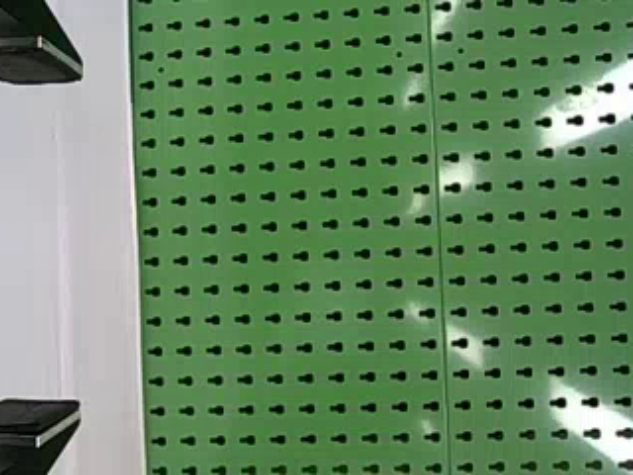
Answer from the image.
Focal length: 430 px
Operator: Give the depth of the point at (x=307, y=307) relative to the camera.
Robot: 27.1 inches.
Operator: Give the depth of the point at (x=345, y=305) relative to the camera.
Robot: 27.2 inches.
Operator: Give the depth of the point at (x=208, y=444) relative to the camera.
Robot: 26.6 inches.
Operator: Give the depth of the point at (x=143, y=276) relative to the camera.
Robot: 27.3 inches.
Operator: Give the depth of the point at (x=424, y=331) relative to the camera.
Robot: 27.1 inches.
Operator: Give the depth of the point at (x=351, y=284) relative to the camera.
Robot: 27.2 inches.
